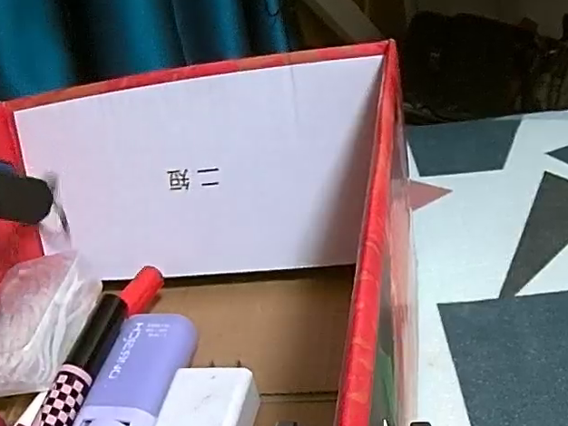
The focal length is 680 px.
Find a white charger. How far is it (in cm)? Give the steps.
Pixel: (208, 413)
Endpoints: (155, 422), (254, 420)
Apparent span = √((254 − 155)² + (422 − 420)²) = 99 px
Actual span ≈ 4.0 cm
Distance = focal length × actual span ÷ apparent span = 680 × 4.0 ÷ 99 = 27.5 cm
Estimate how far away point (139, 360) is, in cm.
28.7
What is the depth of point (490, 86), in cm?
91.0
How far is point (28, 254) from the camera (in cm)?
35.5
